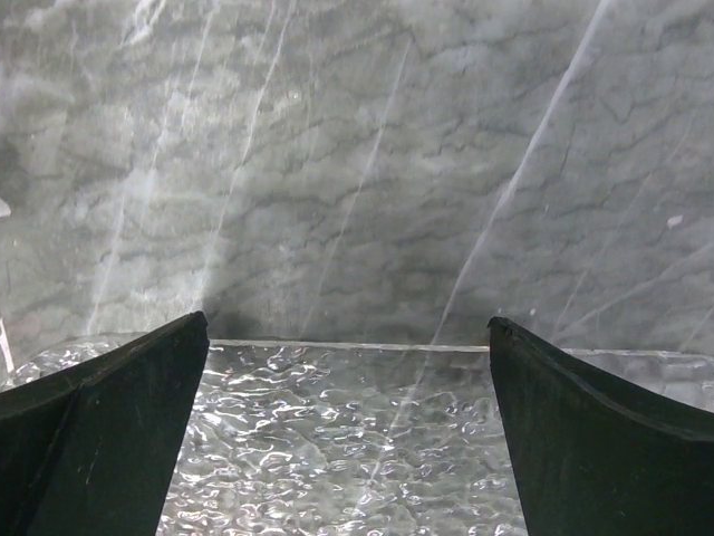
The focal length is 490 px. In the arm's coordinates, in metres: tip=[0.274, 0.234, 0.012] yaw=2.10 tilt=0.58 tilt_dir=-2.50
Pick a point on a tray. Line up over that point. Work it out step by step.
Tray: at (348, 448)
Where the gripper would land: (345, 321)
Offset right in the image ~ 0.001 m
Offset up in the image ~ -0.048 m
Image right, in the arm's axes = (cos(yaw), sin(yaw)) = (cos(2.10), sin(2.10)) = (-0.505, 0.863)
Image up, in the arm's axes = (-sin(yaw), cos(yaw)) = (-0.863, -0.505)
Move = offset right * image right + offset up * image up = 0.001 * (-0.505, 0.863) + (-0.048) * (-0.863, -0.505) = (0.041, 0.025) m
Goal = tip + move = (0.274, 0.234) + (0.041, 0.025) = (0.315, 0.259) m
Length of the move = sqrt(0.041**2 + 0.025**2) = 0.048 m
Already lined up (within 0.02 m)? 0.048 >= 0.02, so no
